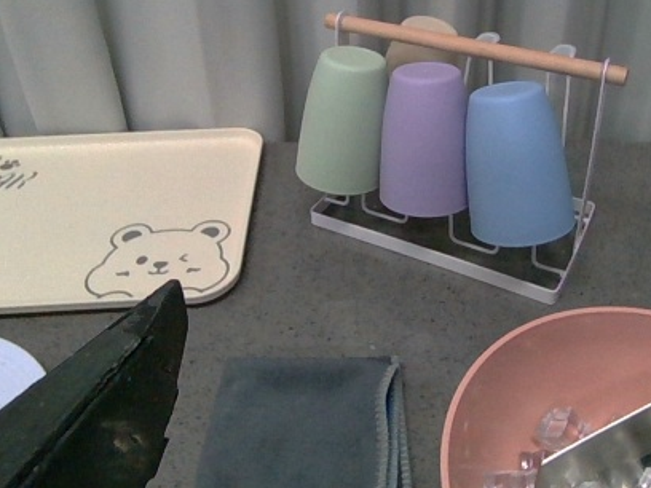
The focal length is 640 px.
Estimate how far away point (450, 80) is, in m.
0.477
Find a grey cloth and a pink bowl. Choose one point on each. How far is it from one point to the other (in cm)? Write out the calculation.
Grey cloth: pixel (305, 448), depth ≈ 38.3 cm
Pink bowl: pixel (607, 361), depth ≈ 36.2 cm
Difference in the image plane ≈ 18.5 cm
Depth difference = 38.3 − 36.2 = 2.1 cm
Total distance = √(difference in the image plane² + depth difference²) = √(18.5² + 2.1²) = 18.6 cm
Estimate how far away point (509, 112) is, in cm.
44.7
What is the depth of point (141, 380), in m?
0.083
